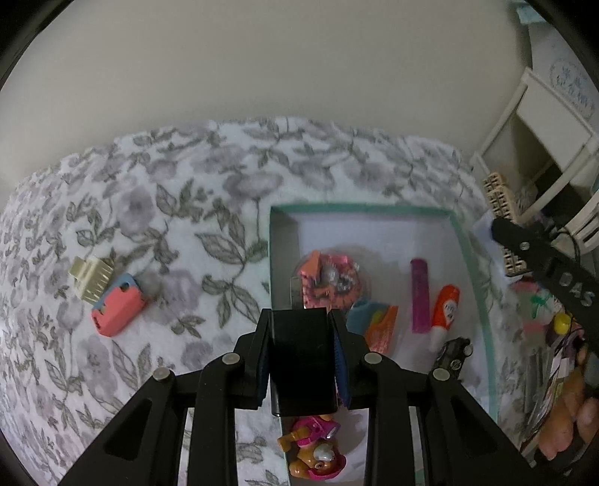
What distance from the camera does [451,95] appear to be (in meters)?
0.274

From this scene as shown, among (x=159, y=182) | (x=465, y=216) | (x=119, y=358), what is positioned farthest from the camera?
(x=465, y=216)

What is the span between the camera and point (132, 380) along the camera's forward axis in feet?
0.513

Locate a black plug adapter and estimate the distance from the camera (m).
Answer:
[302,359], 0.091 m

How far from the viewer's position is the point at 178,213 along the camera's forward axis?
0.236 meters

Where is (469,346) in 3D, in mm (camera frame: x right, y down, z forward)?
(164, 86, 163)

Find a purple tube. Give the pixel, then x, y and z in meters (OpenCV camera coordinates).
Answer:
[419,295], at (0.123, 0.040, 0.208)

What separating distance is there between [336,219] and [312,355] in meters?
0.173

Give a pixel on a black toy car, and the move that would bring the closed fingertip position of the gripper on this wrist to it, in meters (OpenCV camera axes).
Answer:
(453, 353), offset (0.146, 0.057, 0.036)

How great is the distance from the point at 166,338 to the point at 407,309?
0.775 feet

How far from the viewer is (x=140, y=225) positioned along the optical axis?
0.226 metres

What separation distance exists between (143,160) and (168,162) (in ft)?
0.176

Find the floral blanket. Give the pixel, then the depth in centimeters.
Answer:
(169, 187), 24.3 centimeters

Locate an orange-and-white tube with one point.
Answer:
(444, 310)

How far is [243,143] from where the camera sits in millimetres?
293

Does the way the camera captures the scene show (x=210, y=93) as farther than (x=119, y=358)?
Yes

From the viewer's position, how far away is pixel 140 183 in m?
0.253

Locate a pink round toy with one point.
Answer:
(330,279)

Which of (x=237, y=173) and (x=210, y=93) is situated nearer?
(x=237, y=173)

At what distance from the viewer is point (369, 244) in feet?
0.777

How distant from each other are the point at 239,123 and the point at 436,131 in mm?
374

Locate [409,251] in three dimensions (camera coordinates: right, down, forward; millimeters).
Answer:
(125, -6, 239)

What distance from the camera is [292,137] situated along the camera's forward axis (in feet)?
1.004
